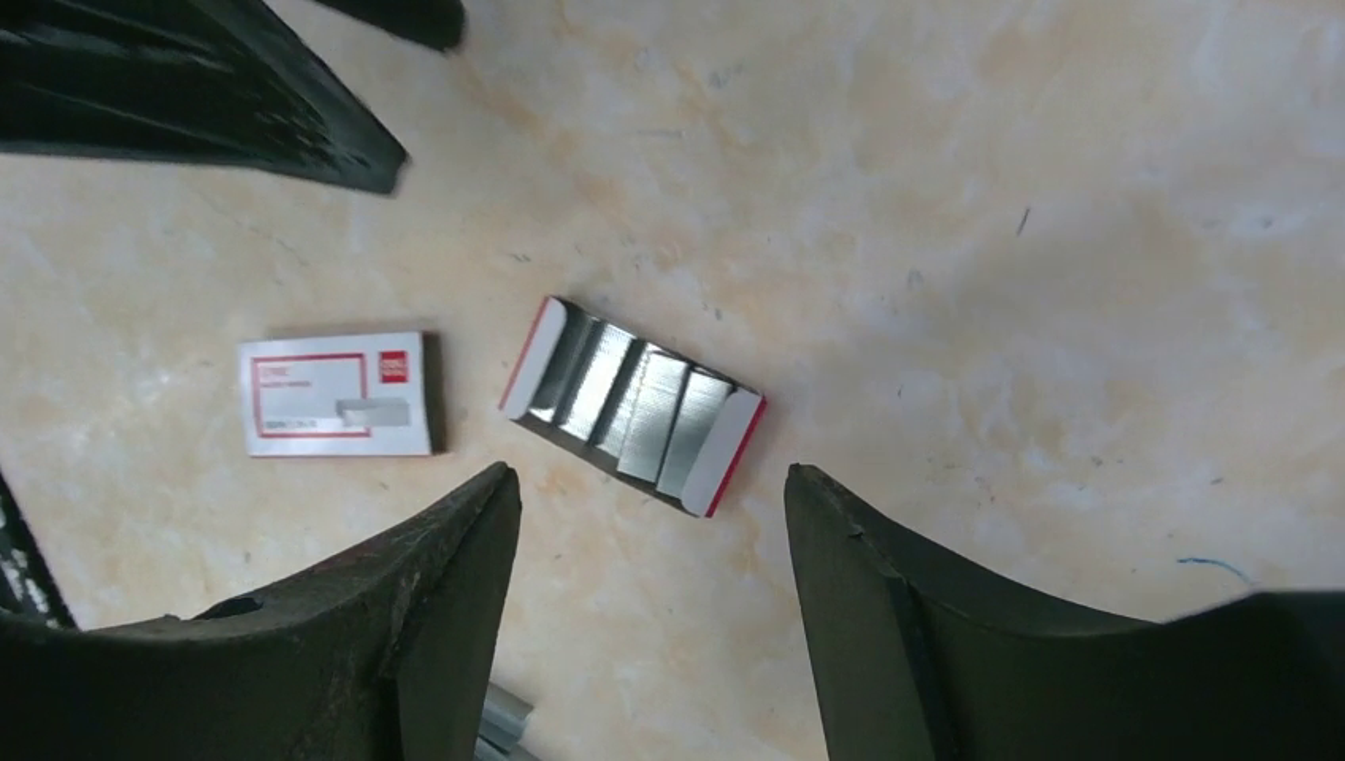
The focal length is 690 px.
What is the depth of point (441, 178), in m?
0.216
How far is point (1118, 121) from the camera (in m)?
0.174
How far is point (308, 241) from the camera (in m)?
0.228
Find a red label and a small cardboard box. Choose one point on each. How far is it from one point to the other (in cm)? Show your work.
Red label: at (389, 357), depth ≈ 21.1 cm
Small cardboard box: at (338, 400), depth ≈ 21.6 cm
Gap across the image ≈ 2.3 cm
Depth gap = 21.6 - 21.1 = 0.5 cm
Distance = √(gap across the image² + depth gap²) = √(2.3² + 0.5²) = 2.4 cm
